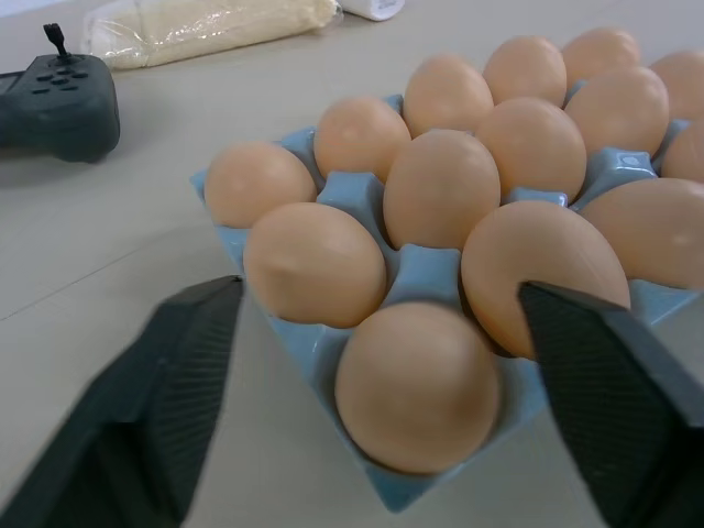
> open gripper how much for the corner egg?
37mm.
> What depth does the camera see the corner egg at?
88mm.
